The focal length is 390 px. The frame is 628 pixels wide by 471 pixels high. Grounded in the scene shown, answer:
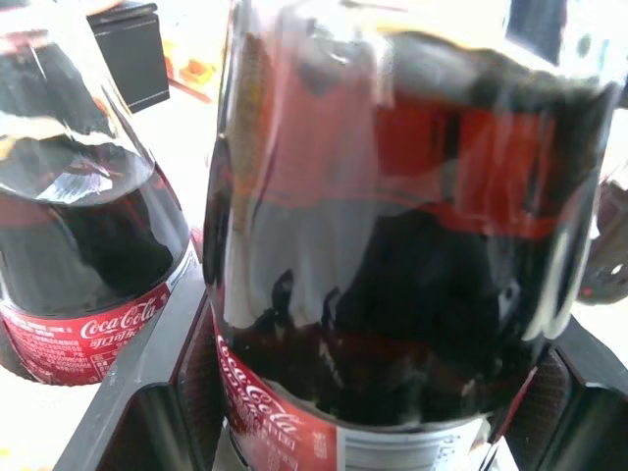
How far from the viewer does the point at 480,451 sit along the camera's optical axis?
0.06 meters

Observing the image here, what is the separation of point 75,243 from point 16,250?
0.036ft

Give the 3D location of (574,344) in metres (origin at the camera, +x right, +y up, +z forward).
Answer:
(0.044, -0.019, 0.065)

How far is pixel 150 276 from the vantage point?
0.303 ft

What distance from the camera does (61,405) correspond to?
87mm

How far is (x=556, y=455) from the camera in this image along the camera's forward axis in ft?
0.21

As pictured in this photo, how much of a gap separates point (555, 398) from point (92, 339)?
0.10 metres

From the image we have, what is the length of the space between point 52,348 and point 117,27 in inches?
14.06

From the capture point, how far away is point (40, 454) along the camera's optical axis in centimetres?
7.8

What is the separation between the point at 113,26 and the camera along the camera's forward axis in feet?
1.13

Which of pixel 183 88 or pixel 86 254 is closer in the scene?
pixel 86 254

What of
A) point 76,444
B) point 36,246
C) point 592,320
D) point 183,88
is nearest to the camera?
point 76,444

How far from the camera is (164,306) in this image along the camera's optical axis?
75mm

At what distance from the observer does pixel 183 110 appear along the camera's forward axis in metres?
0.41

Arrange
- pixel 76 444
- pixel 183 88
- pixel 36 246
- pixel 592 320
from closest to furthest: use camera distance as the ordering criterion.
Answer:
pixel 76 444 < pixel 36 246 < pixel 592 320 < pixel 183 88

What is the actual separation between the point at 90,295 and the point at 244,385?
48 mm

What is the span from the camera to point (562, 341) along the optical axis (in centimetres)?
6.6

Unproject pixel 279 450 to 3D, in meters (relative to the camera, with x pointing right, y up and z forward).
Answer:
(-0.006, -0.034, 0.061)

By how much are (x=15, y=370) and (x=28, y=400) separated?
1.1 cm

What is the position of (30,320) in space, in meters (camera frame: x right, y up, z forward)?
(-0.064, -0.019, 0.086)

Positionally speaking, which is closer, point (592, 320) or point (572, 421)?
point (572, 421)

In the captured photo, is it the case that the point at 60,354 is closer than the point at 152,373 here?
No

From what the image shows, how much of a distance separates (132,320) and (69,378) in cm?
2.2
